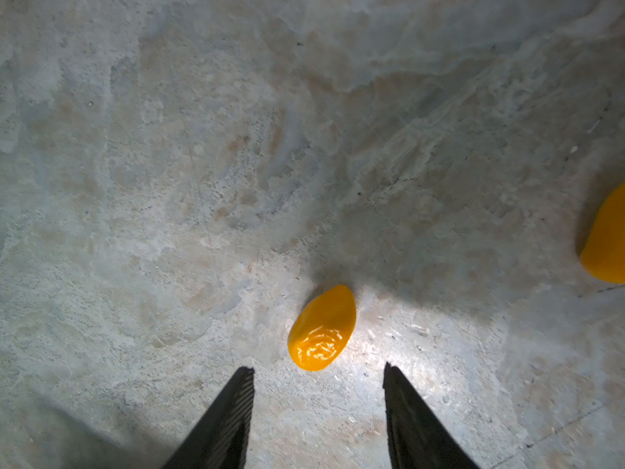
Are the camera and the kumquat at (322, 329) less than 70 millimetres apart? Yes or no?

No

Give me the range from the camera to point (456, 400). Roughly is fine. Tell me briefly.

124 millimetres from the camera.

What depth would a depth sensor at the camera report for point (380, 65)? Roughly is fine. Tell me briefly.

Estimated at 106 millimetres.

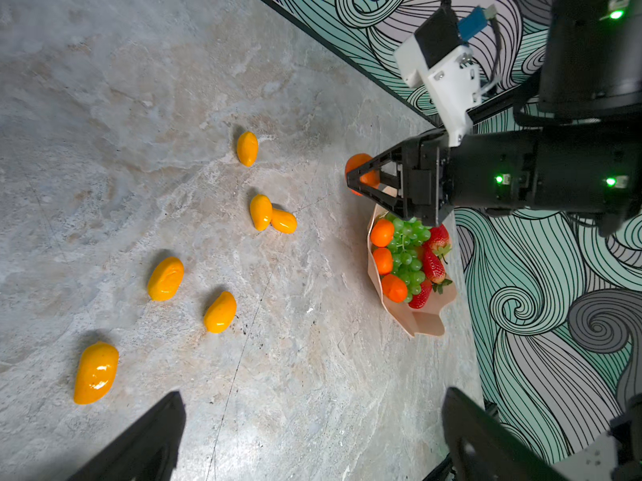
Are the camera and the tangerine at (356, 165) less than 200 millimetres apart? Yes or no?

No

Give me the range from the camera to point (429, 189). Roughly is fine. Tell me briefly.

218 millimetres from the camera.

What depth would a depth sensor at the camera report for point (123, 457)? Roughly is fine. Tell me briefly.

Estimated at 63 millimetres.

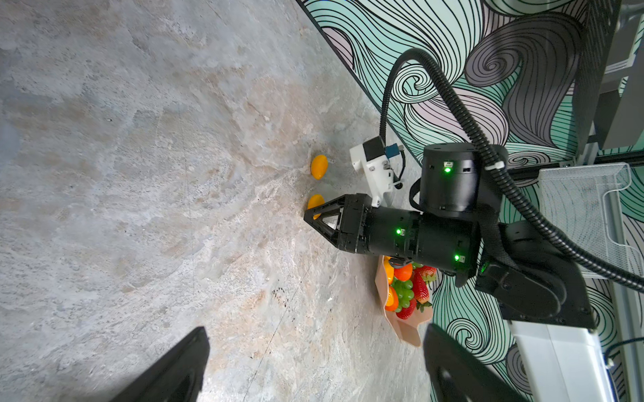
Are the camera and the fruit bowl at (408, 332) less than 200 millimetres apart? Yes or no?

No

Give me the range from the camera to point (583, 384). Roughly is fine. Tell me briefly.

182 millimetres from the camera.

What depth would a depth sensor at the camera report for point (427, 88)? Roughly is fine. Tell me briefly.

Estimated at 534 millimetres.

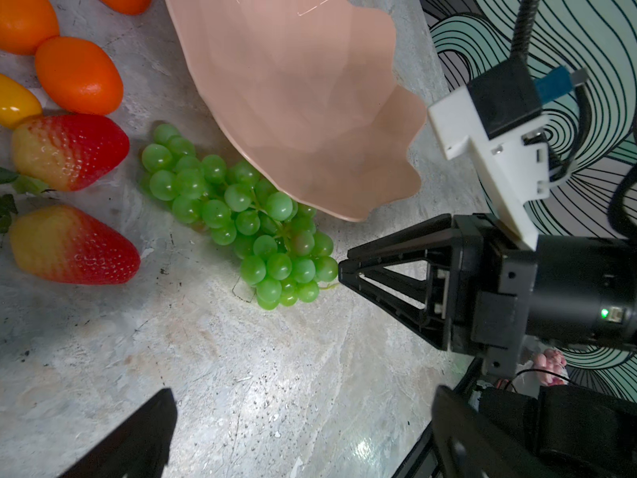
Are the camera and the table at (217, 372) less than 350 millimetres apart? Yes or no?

Yes

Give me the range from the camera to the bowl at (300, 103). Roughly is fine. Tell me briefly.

281 millimetres from the camera.

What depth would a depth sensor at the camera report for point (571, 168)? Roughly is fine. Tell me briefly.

Estimated at 468 millimetres.

